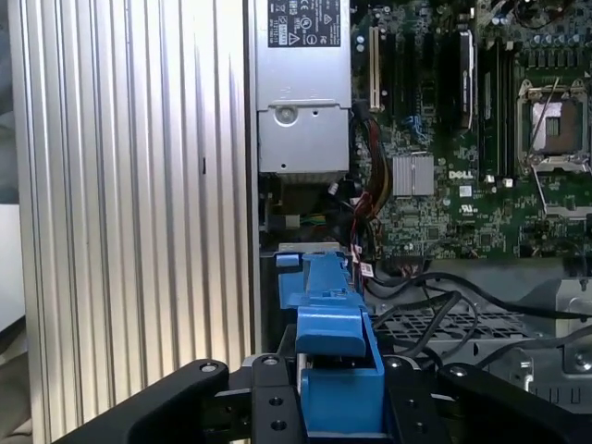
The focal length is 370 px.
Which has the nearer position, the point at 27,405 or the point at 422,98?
the point at 422,98

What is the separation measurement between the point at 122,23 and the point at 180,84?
0.097 metres

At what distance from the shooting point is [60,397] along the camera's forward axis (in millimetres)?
427

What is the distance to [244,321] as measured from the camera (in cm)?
42.8

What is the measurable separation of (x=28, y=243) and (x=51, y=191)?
6.7 cm

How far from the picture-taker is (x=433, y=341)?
327 millimetres

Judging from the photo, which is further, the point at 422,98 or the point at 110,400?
the point at 110,400

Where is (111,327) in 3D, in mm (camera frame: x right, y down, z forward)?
(-214, 118, 423)

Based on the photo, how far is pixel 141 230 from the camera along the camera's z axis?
419mm

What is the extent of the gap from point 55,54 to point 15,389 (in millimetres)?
397

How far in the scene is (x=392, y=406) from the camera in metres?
0.086

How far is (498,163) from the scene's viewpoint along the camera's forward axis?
37.5 cm

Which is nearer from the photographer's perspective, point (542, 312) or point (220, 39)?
point (542, 312)

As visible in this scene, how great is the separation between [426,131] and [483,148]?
0.062 m

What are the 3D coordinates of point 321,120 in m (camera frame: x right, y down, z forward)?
(0.018, -0.073, 0.253)

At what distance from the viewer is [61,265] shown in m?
0.421

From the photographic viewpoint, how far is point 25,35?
1.375 feet
